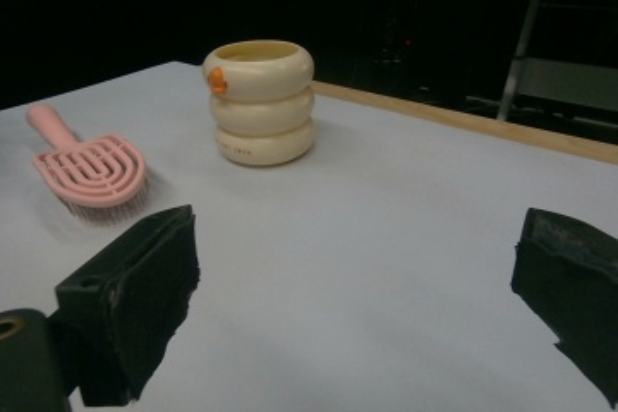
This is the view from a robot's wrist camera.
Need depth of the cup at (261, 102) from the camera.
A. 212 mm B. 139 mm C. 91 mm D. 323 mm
D.
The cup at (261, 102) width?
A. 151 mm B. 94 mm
B.
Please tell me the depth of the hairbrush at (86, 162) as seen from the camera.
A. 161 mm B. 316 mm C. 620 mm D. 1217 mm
B.
